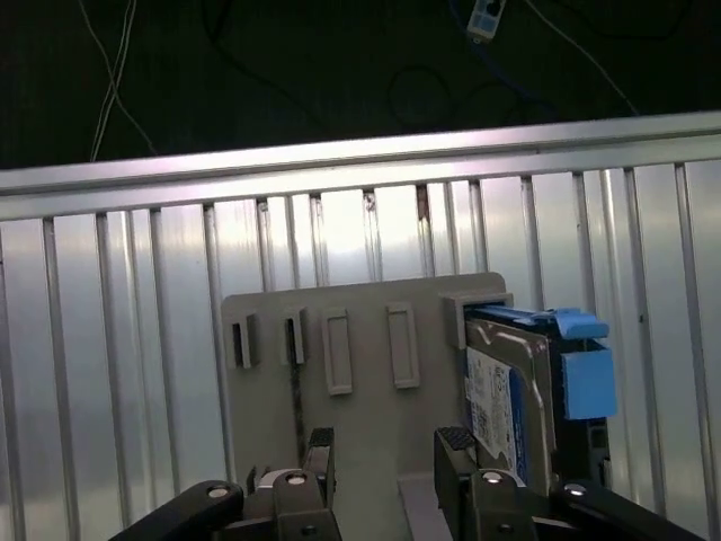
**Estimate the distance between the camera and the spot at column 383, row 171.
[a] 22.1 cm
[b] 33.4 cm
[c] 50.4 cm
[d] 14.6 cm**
[b]

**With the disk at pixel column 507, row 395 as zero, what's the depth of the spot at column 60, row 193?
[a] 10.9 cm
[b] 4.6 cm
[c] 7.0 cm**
[a]

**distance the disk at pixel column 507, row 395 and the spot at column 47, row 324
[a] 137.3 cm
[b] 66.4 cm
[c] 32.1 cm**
[c]

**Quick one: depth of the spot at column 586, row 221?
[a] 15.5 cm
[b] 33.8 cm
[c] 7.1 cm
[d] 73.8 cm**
[b]

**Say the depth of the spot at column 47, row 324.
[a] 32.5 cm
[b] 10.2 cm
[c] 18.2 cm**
[a]

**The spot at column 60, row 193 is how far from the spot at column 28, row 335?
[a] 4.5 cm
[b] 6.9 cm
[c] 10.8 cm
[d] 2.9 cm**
[c]

